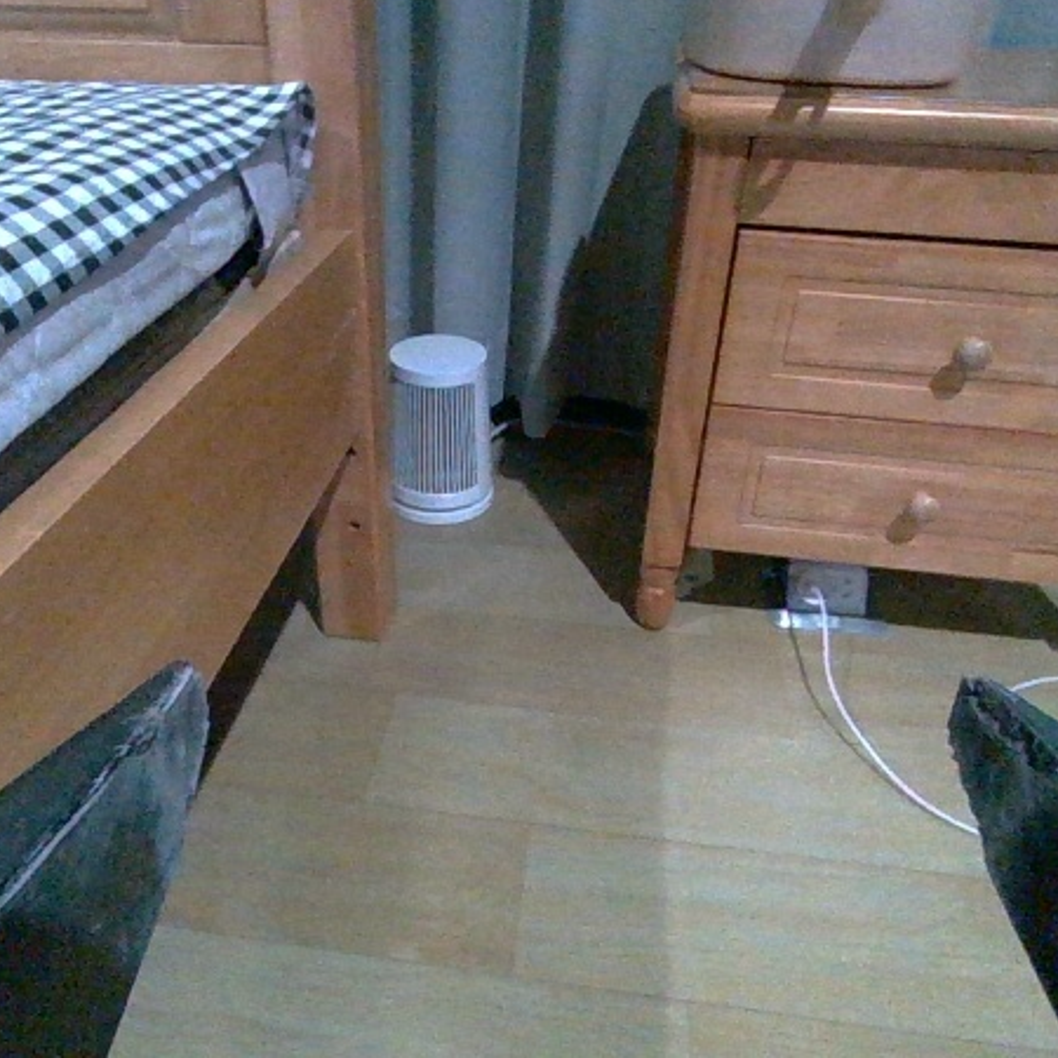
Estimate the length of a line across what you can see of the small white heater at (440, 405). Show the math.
Real span ≈ 20.8 cm
Opposite edges: (438, 334), (444, 522)
Span in the image = sqrt((444 - 438)^2 + (522 - 334)^2) = 188 px
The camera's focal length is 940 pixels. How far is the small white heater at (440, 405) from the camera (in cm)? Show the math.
Distance = focal length * real span / span in the image = 940 * 20.8 / 188 = 104.0 cm
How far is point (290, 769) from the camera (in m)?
0.77
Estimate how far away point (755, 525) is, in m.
0.84
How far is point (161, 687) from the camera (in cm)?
9.4
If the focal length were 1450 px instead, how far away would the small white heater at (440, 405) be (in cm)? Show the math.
Distance = focal length * real span / span in the image = 1450 * 20.8 / 188 = 160.4 cm
